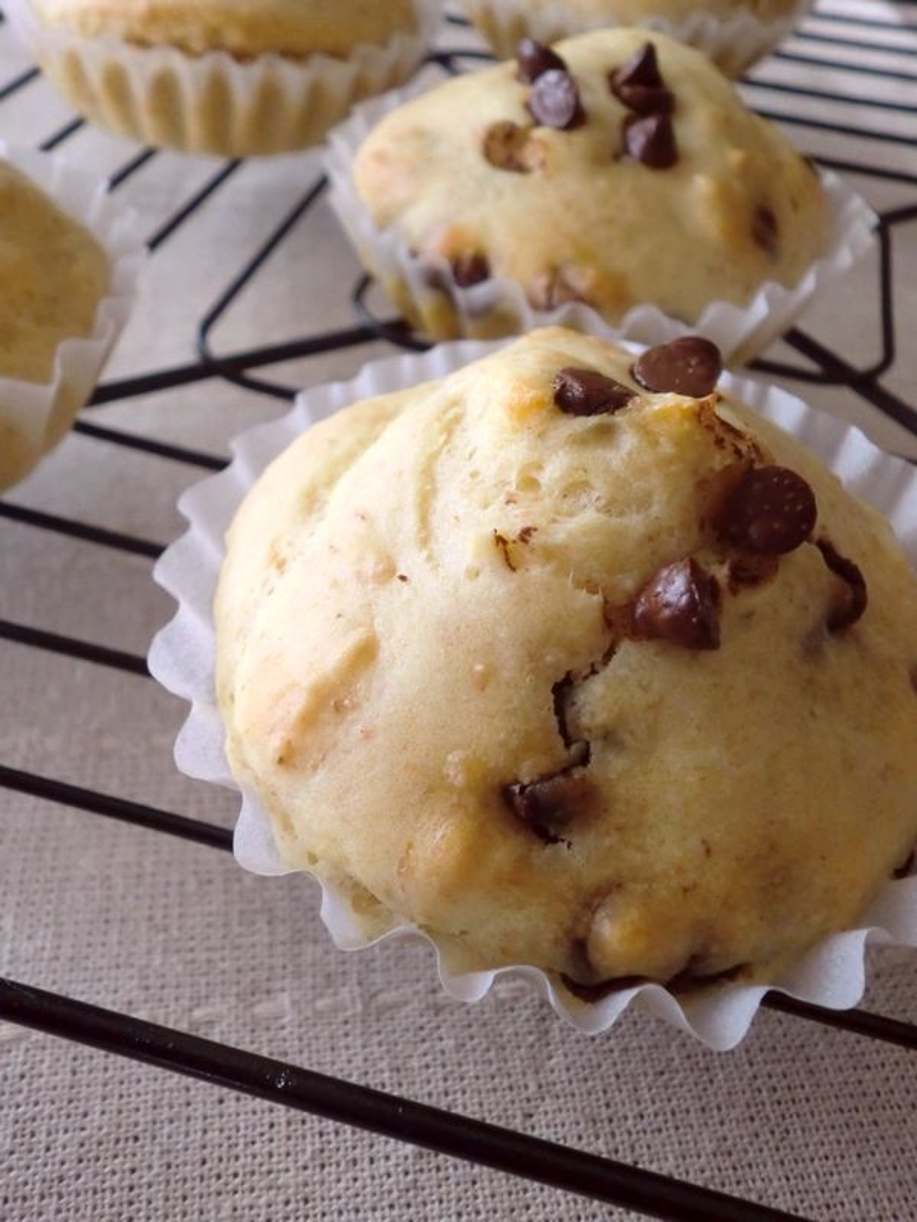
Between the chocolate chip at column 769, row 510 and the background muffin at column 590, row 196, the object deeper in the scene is the background muffin.
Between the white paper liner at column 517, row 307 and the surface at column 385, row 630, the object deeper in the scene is the white paper liner at column 517, row 307.
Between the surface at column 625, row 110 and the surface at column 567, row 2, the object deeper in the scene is the surface at column 567, row 2.
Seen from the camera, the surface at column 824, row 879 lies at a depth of 19 centimetres.
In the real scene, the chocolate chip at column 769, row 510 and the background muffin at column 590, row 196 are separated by 7 centimetres, point to point.
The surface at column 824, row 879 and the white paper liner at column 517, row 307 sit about 9 centimetres from each other.
